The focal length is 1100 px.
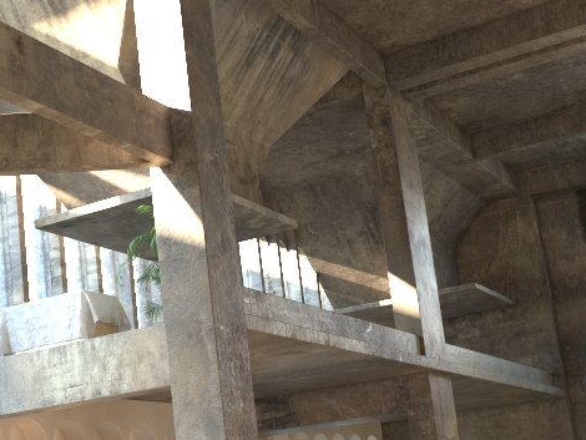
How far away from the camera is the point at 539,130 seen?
2362 cm

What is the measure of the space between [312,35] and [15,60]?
7766 mm

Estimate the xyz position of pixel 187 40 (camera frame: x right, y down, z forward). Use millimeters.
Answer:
(-1188, -2000, 12393)

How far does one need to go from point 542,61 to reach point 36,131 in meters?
10.3

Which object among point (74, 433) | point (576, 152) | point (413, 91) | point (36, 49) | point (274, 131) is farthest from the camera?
point (576, 152)

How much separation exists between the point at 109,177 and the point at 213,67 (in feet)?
10.7

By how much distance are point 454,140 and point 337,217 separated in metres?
3.30

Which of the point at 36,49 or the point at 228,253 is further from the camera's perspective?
the point at 228,253

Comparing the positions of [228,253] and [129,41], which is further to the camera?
[129,41]

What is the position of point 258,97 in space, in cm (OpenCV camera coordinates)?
(-56, -192, 1759)

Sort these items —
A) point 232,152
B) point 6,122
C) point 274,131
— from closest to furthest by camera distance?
point 6,122
point 232,152
point 274,131

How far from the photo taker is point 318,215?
24.9m

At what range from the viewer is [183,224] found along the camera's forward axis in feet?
39.0

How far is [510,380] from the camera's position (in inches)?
860

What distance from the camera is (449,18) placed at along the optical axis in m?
18.4

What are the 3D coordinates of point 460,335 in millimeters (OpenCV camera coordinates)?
(4085, 2867, 27345)

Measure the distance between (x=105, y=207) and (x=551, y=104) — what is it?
37.2 ft

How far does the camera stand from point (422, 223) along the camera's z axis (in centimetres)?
1937

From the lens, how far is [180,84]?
482 inches

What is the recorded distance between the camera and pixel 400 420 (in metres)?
27.6

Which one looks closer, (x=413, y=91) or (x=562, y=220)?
(x=413, y=91)

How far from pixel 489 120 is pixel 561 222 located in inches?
193

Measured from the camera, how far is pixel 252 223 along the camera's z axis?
54.8 ft
